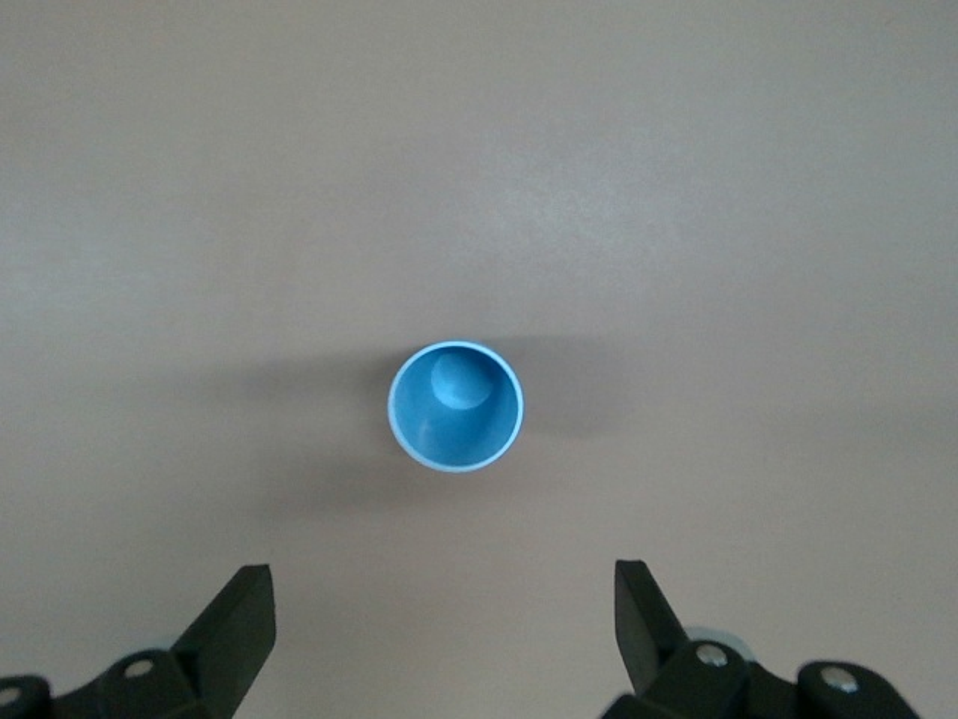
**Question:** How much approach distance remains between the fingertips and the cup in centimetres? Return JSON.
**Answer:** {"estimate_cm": 28.6}

